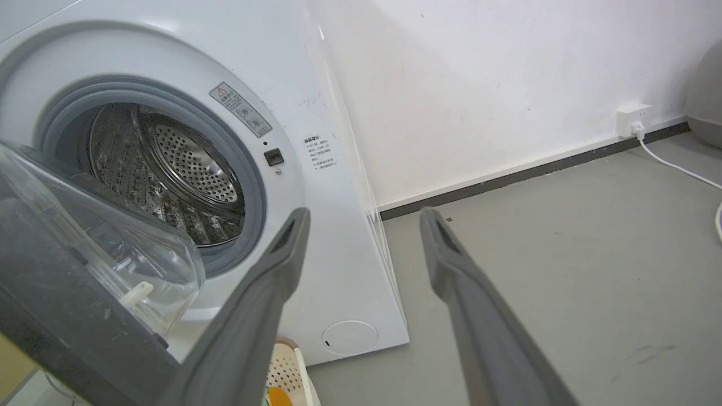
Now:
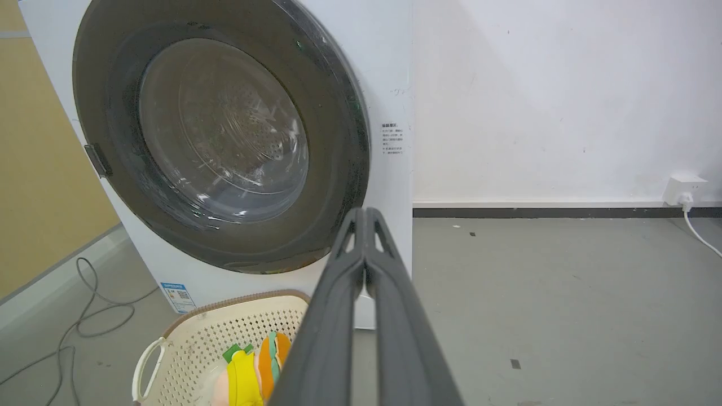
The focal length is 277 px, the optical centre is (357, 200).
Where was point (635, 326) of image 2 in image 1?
[628, 266]
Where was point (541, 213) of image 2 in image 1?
[508, 180]
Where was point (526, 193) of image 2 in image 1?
[488, 165]
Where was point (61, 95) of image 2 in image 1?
out of view
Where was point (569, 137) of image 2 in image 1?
[511, 100]
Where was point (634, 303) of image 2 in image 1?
[620, 243]
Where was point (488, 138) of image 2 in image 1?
[435, 123]
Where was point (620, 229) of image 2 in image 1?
[586, 174]
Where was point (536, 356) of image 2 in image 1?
[542, 327]
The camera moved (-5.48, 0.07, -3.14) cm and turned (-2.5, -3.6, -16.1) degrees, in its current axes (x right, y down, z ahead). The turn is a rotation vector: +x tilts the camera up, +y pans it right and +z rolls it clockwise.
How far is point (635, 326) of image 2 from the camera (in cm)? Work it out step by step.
Match in image 1: (628, 266)
Lens distortion: too large to triangulate
Depth ≈ 58.6 cm
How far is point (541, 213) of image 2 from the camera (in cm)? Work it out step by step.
Match in image 1: (508, 180)
Lens distortion: small
Without the rotation = (508, 180) rotated by (2.5, 3.6, 16.1) degrees = (533, 214)
Disparity in x = 533 - 541 = -8 px, too small to triangulate
Depth ≈ 96.6 cm
